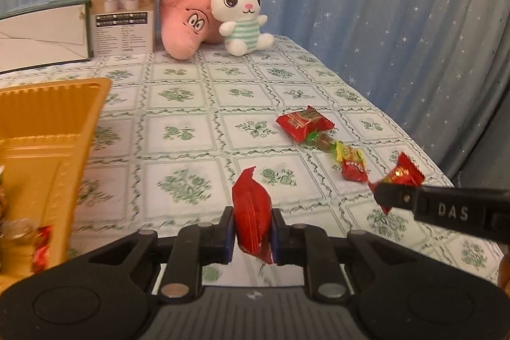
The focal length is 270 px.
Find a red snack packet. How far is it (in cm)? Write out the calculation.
Position in the image: (252, 201)
Endpoints: (233, 217), (271, 214)
Span in pixels = √((271 - 233)² + (217 - 214)²) = 38 px
Real span ≈ 1.9 cm
Distance = focal length × real span / span in pixels = 270 × 1.9 / 38 = 13.5 cm
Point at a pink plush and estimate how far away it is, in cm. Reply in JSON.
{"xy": [189, 24], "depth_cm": 49.6}
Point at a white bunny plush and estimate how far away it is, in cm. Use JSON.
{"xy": [235, 3], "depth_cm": 48.0}
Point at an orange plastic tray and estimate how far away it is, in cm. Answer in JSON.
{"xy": [38, 129], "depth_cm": 26.6}
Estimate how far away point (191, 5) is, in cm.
49.1
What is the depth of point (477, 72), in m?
0.771
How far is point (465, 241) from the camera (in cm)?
24.6
